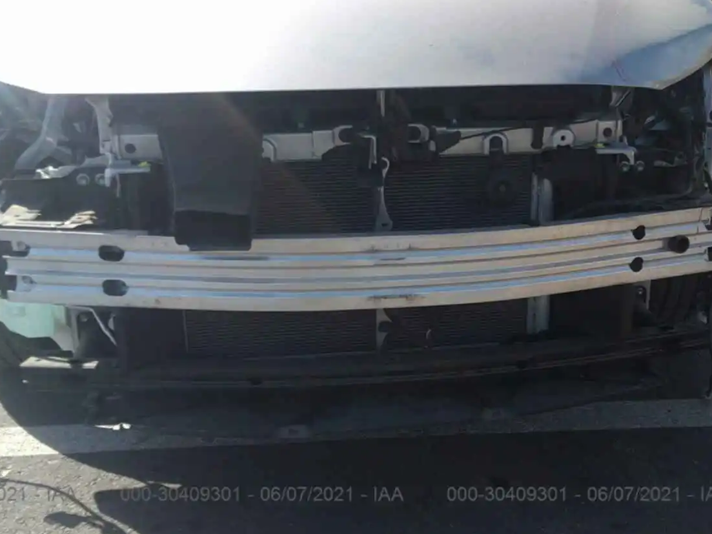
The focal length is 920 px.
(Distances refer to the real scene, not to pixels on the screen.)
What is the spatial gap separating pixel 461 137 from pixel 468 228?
0.77 ft

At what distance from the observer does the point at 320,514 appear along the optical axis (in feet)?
8.61

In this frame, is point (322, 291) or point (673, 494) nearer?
point (322, 291)

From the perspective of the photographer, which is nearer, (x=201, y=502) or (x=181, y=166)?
(x=181, y=166)

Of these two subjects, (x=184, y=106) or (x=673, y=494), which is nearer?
(x=184, y=106)

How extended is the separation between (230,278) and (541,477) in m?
1.19

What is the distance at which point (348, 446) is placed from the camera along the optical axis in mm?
2956

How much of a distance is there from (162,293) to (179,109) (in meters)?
0.44

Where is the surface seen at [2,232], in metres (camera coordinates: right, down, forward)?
(-0.84, -0.08, 2.27)

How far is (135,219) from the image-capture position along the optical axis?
7.50ft

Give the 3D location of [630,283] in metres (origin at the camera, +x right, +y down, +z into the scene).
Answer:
(0.73, 0.04, 2.39)

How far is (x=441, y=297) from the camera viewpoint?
7.22 ft

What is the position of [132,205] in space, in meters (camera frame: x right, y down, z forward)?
(-0.54, -0.15, 2.28)

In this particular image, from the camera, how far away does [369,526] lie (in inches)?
101

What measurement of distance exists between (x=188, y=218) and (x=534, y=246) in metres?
0.83

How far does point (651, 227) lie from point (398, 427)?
2.75ft

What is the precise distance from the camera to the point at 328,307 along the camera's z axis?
219 cm

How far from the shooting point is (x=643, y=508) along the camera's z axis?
2580mm

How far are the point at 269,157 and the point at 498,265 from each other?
0.62 metres

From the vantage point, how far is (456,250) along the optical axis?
2.20 metres

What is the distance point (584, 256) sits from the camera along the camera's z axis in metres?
2.28
